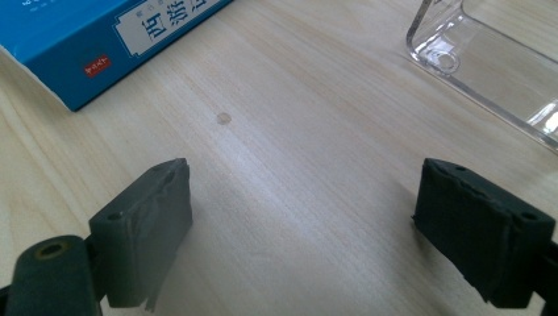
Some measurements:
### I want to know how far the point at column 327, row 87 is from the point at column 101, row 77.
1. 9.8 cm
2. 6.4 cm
1.

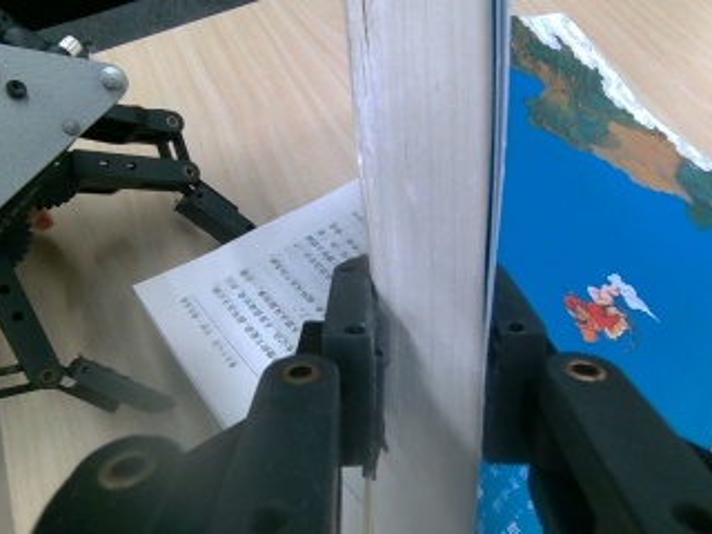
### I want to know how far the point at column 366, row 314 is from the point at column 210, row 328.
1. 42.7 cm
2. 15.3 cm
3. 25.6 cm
2.

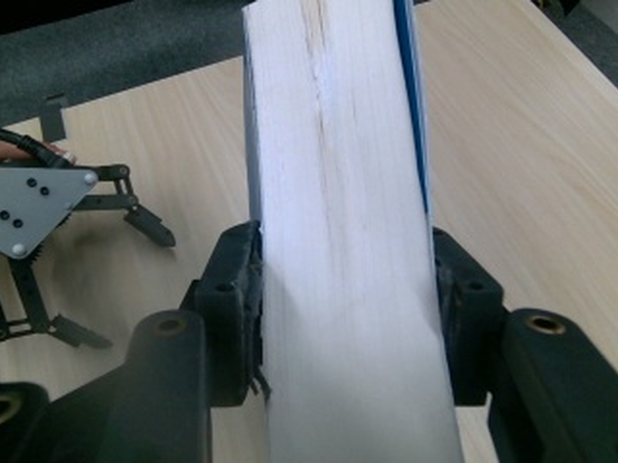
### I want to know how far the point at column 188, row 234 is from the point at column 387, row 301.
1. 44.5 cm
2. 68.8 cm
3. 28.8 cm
3.

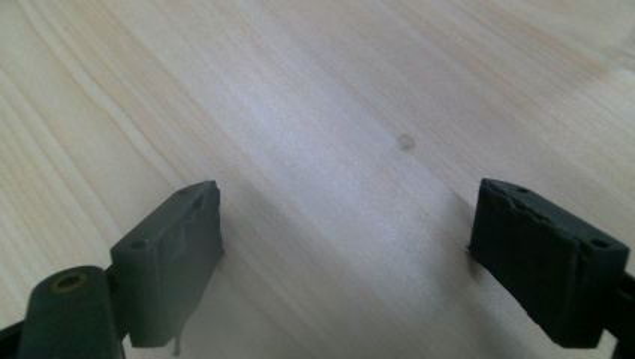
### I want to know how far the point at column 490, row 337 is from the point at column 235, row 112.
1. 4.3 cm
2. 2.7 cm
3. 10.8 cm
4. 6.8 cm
3.

